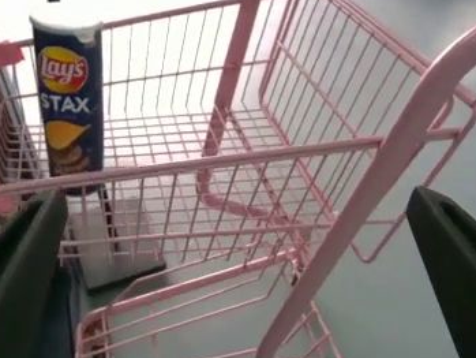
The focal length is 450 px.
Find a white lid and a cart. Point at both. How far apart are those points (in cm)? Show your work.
White lid: at (68, 18), depth ≈ 41.6 cm
Cart: at (420, 94), depth ≈ 34.7 cm
Offset in the image plane ≈ 30.8 cm
Depth offset = 41.6 - 34.7 = 6.9 cm
Straight-line distance = sqrt(offset in the image plane^2 + depth offset^2) = sqrt(30.8^2 + 6.9^2) = 31.6 cm
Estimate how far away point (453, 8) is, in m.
2.633
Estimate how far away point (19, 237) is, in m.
0.102
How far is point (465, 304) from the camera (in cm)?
9.5
